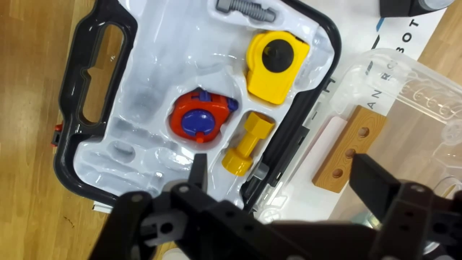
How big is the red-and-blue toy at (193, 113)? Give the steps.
Actual size ~ 5.1 cm
Endpoints: (174, 107), (223, 123)
Size in the image = sqrt((223 - 174)**2 + (123 - 107)**2) = 52 px
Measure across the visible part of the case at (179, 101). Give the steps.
Actual size ~ 24.9 cm
Endpoints: (60, 96), (312, 107)
Size in the image = sqrt((312 - 60)**2 + (107 - 96)**2) = 252 px
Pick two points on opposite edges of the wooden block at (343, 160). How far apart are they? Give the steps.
Actual size ~ 10.9 cm
Endpoints: (326, 189), (373, 111)
Size in the image = sqrt((373 - 326)**2 + (189 - 111)**2) = 91 px
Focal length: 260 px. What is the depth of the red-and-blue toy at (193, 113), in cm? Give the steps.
Distance from the camera = focal length * actual size / size in the image = 260 * 5.1 / 52 = 25.5 cm
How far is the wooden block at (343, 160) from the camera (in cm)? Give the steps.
Distance from the camera = focal length * actual size / size in the image = 260 * 10.9 / 91 = 31.1 cm
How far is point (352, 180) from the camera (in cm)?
16.0
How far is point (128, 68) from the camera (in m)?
0.251
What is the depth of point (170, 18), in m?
0.251
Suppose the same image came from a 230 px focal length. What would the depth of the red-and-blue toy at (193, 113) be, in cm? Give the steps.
Distance from the camera = focal length * actual size / size in the image = 230 * 5.1 / 52 = 22.6 cm
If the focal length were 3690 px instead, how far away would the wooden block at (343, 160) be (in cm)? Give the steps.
Distance from the camera = focal length * actual size / size in the image = 3690 * 10.9 / 91 = 442.0 cm
